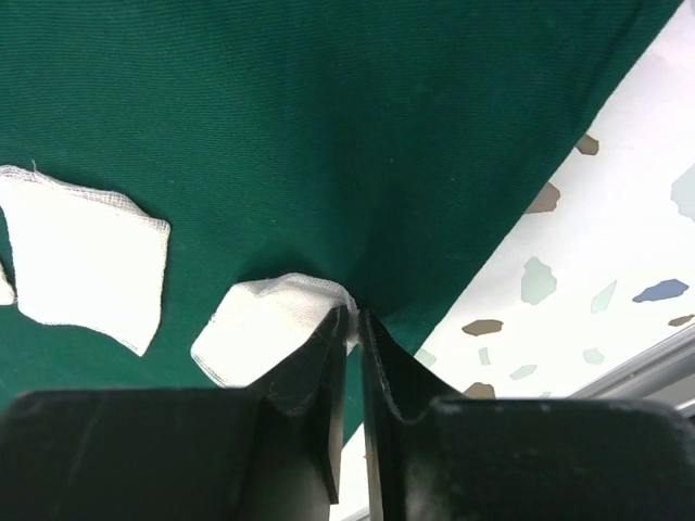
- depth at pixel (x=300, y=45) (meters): 0.098
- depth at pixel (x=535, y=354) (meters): 0.160
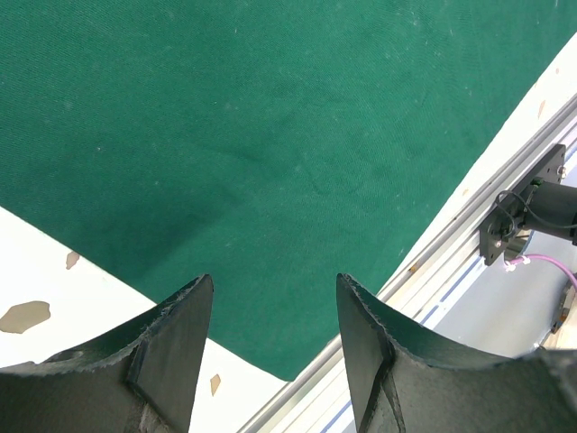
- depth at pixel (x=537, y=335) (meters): 0.763
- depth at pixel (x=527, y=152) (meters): 0.431
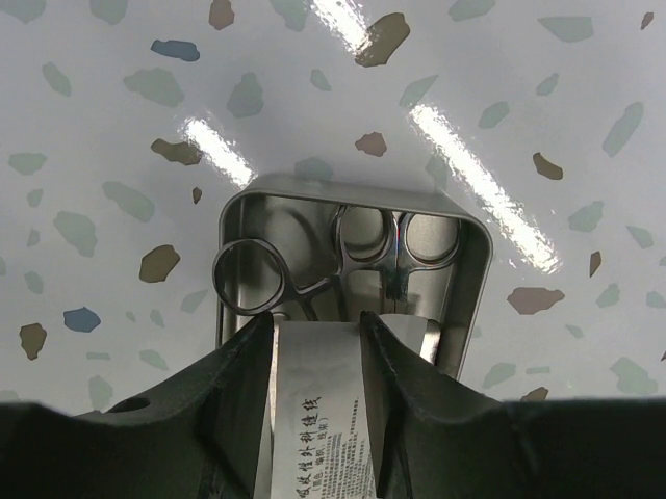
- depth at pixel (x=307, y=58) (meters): 0.137
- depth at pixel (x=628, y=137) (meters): 0.144
